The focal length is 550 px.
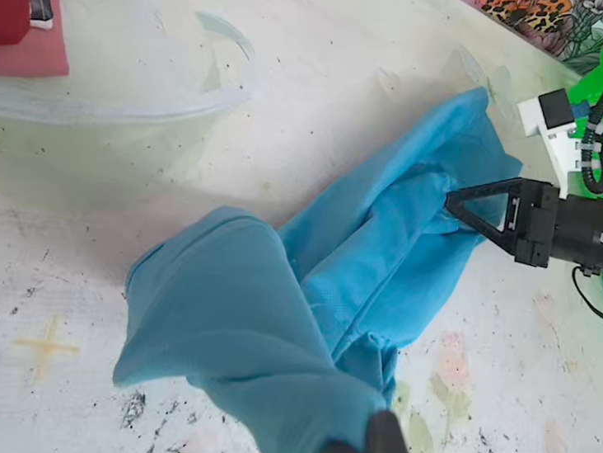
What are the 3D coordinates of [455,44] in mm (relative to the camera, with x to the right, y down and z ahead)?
(191, -210, 644)

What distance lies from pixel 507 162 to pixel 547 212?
0.515 ft

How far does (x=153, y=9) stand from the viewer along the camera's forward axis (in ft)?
1.377

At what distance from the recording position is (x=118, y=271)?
36.7 cm

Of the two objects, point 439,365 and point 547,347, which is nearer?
point 439,365

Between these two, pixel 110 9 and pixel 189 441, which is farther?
pixel 110 9

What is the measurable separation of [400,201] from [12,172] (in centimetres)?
29.0

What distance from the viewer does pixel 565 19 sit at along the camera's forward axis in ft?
2.476

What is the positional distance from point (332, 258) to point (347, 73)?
0.192 m

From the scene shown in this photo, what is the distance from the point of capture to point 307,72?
0.495 metres

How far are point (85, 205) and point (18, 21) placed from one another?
0.107 meters

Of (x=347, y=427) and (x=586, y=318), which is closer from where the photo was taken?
(x=347, y=427)

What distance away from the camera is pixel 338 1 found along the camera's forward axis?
540 millimetres

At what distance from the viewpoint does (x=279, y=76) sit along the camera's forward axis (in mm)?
475

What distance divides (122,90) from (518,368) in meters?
0.444

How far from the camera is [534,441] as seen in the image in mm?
554

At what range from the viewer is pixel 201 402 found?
1.246ft

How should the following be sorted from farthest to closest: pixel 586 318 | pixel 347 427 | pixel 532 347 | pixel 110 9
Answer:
pixel 586 318 > pixel 532 347 > pixel 110 9 > pixel 347 427

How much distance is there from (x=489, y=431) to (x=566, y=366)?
155 millimetres

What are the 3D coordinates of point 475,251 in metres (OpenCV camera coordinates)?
(0.183, 0.022, 0.572)

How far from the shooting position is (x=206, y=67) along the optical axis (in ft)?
1.425

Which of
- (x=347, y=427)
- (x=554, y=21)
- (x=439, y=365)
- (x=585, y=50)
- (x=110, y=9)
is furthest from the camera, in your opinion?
(x=585, y=50)

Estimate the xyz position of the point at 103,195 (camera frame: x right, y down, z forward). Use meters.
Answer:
(-0.123, -0.022, 0.371)
